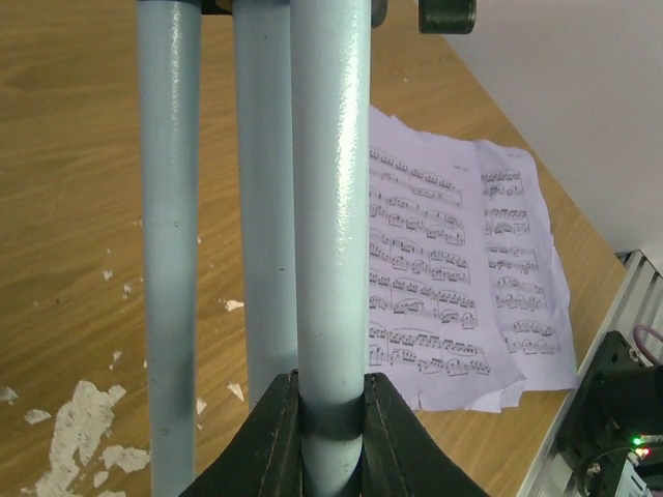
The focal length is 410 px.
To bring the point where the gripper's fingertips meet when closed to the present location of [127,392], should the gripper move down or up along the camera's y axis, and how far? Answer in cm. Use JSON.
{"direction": "down", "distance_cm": 4.9}

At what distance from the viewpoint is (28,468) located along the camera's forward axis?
20.4cm

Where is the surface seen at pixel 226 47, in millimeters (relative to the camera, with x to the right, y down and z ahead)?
(-101, -201, 393)

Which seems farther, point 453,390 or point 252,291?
point 453,390

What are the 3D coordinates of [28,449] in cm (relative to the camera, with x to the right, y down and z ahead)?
(-15.5, 10.2, 20.7)

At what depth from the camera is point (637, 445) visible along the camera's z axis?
408 mm

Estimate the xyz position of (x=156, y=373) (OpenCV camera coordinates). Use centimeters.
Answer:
(-4.4, 3.1, 10.4)

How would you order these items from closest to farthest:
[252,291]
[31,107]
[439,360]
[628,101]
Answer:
[252,291], [31,107], [439,360], [628,101]

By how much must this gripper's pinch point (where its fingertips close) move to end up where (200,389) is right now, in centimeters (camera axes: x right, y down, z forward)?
(-8.3, 5.3, 16.1)

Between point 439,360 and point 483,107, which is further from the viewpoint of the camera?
point 483,107

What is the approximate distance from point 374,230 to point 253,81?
0.30 meters

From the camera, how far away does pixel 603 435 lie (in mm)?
394

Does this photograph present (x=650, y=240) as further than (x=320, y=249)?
Yes

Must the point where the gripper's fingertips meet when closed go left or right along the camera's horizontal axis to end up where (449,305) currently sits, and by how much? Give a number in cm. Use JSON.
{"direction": "right", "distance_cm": 11.0}

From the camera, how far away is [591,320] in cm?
48.8

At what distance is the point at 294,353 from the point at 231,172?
0.27 m

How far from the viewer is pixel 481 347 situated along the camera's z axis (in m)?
0.37

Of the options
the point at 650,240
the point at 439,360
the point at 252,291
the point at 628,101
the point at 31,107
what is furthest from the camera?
the point at 650,240

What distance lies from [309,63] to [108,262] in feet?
0.81

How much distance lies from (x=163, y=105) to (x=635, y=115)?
2.164ft

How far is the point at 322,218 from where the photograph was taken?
0.07 meters

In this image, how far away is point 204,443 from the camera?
9.62 inches

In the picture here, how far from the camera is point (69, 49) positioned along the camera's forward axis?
0.31 meters

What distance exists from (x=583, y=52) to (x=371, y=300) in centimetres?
48.8

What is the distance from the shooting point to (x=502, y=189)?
47.7 centimetres

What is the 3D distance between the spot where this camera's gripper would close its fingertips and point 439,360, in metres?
0.27

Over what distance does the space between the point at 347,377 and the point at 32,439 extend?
221 mm
